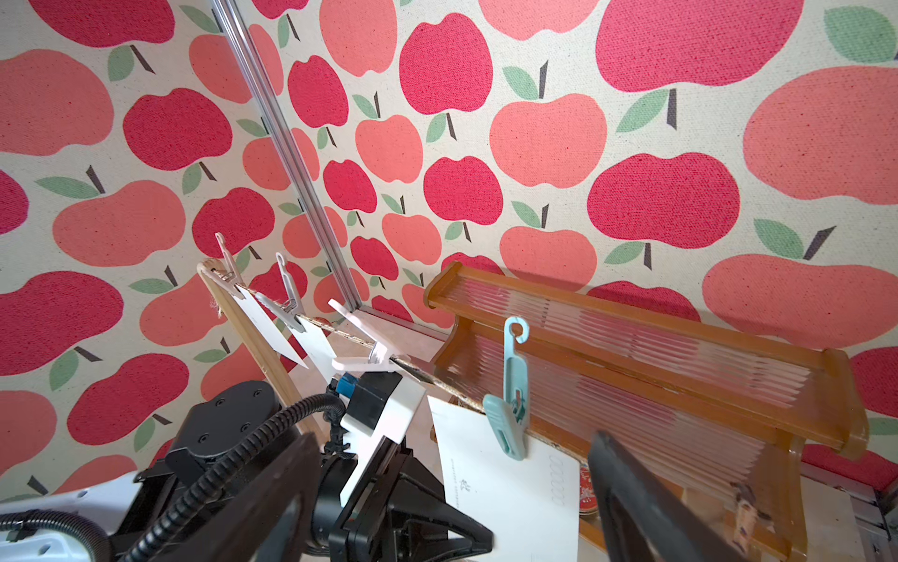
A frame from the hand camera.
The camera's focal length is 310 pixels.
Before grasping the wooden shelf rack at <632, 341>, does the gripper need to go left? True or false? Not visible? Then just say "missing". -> false
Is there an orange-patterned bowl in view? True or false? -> false
